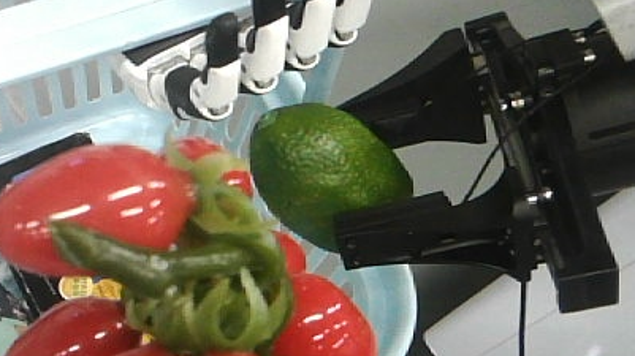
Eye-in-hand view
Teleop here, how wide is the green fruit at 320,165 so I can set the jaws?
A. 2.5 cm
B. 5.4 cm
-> B
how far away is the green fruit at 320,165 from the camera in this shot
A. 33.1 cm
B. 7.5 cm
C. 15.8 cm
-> A
